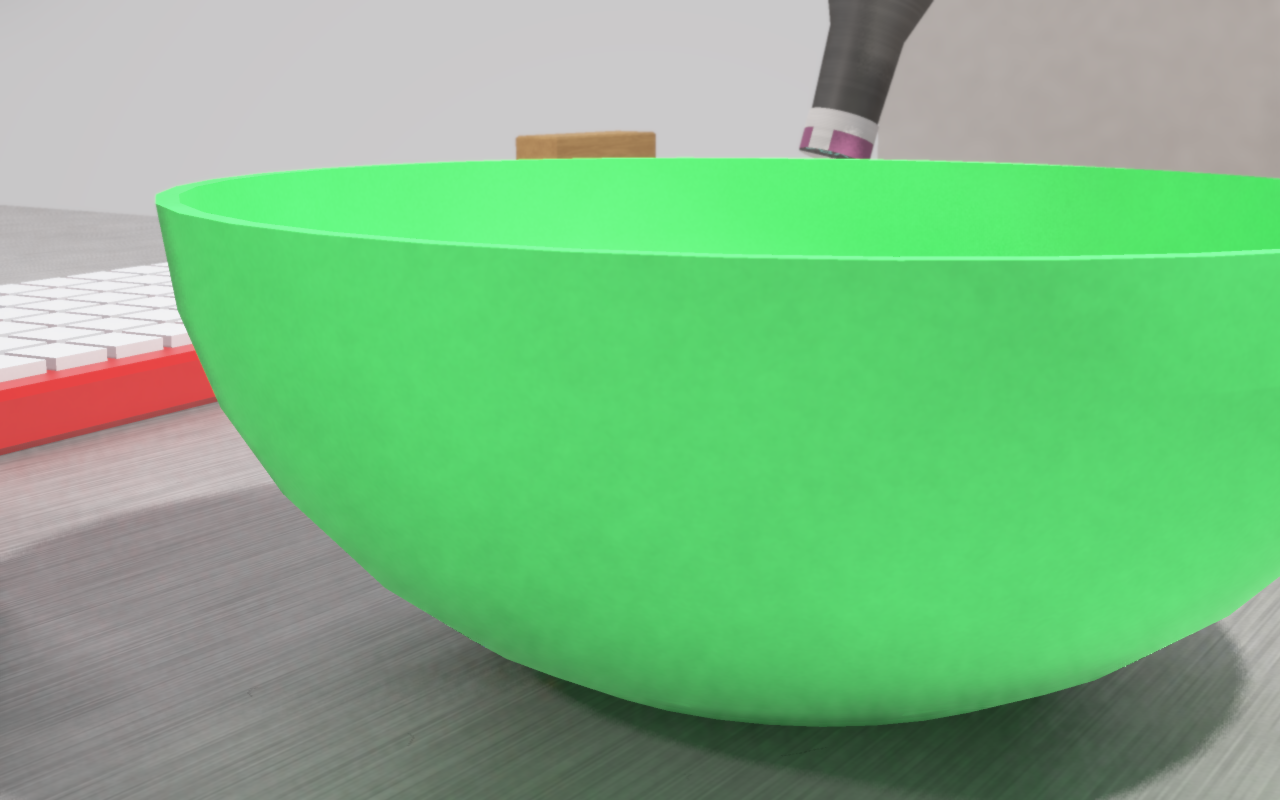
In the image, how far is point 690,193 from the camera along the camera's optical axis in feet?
1.099

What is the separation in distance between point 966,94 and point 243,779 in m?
4.847

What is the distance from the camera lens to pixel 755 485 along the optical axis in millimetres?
172

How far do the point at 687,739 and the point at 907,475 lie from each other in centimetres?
6.3

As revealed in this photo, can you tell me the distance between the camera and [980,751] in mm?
216

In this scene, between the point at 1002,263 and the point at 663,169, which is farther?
the point at 663,169

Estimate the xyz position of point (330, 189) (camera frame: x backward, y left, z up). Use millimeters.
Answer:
(-292, 52, 35)

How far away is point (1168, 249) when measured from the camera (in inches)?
11.92

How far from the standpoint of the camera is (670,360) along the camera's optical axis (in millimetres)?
168

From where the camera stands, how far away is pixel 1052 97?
4.522 meters

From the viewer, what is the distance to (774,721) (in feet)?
0.722

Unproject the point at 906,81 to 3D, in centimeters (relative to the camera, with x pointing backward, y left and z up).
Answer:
(-514.5, -78.7, 94.0)

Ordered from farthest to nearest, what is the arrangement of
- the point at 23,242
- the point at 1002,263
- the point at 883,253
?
the point at 23,242 → the point at 883,253 → the point at 1002,263

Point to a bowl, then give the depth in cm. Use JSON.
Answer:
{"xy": [764, 412], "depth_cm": 16.8}

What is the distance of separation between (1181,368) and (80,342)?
0.311m

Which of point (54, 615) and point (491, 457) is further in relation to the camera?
point (54, 615)

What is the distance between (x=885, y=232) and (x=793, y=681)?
0.500 ft

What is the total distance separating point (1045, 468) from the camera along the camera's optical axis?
17.2cm
